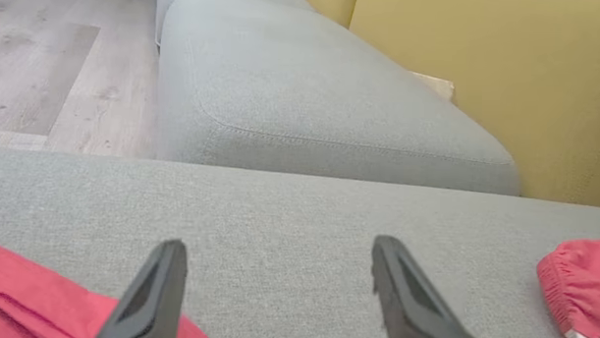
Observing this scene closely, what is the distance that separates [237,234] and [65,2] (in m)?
2.611

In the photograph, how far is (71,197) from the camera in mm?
331

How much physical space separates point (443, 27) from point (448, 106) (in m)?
0.312

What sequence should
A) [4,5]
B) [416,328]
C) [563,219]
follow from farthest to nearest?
[4,5]
[563,219]
[416,328]

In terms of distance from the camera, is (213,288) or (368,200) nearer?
(213,288)

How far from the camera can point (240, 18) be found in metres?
1.143

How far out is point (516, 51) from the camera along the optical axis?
3.063 ft

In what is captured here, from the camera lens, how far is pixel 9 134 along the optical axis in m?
1.131

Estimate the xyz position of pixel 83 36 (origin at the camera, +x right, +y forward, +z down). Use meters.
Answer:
(-0.906, 2.012, -0.554)

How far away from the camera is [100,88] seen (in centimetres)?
153.2

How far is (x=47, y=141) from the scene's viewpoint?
1.142 metres

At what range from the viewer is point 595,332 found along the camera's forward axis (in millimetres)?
282

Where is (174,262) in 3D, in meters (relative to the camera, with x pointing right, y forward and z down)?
(-0.025, 0.094, 0.019)

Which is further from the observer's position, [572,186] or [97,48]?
[97,48]

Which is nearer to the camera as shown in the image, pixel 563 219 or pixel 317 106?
pixel 563 219

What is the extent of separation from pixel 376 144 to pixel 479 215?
264 mm

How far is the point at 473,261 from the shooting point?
1.229 feet

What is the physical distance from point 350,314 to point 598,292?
0.157m

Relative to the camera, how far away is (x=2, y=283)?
0.180 meters

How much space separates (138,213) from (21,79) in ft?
4.527

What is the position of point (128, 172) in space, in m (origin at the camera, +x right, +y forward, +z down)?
(-0.144, 0.395, 0.003)

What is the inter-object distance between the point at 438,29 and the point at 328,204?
0.903 m

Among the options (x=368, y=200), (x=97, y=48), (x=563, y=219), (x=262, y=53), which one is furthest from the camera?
(x=97, y=48)
